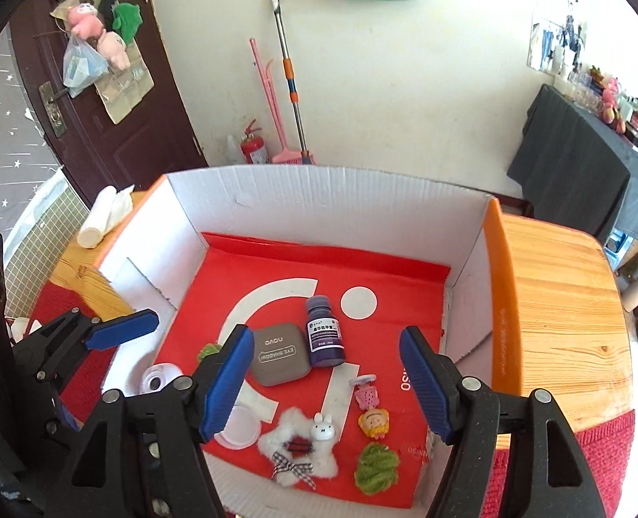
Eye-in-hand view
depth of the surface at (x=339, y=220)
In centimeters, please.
21.2 centimeters.
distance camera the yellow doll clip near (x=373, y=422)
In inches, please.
6.0 inches.
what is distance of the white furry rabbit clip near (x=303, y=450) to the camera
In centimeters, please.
15.0 centimeters.
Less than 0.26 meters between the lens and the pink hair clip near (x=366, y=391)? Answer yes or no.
Yes.
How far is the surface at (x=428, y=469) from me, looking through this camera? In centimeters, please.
13.3 centimeters.
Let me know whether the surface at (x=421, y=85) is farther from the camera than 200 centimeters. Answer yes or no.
No.
